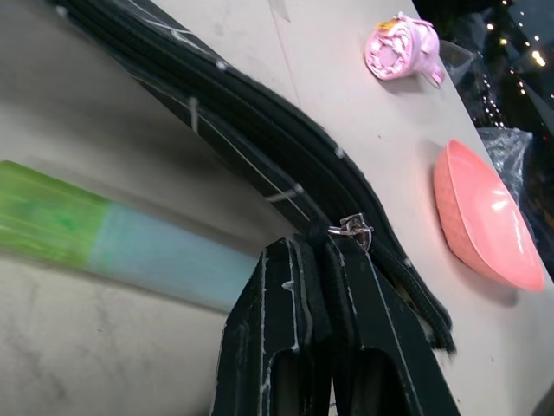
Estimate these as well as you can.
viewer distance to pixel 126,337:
11.9 centimeters
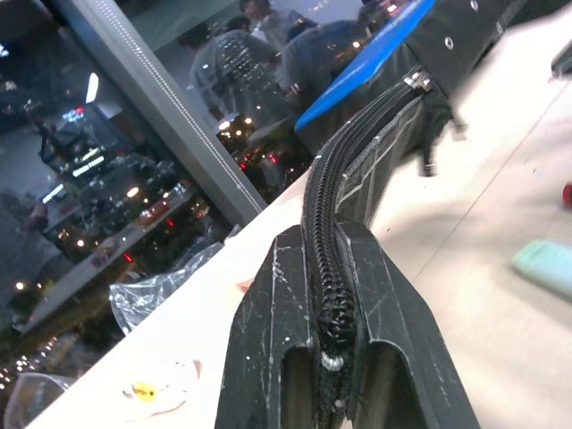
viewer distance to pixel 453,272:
25.1 centimeters
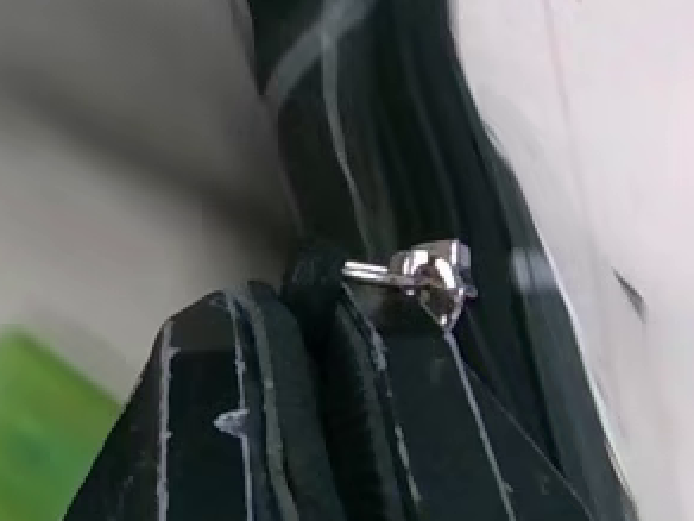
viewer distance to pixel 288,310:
8.8 centimeters
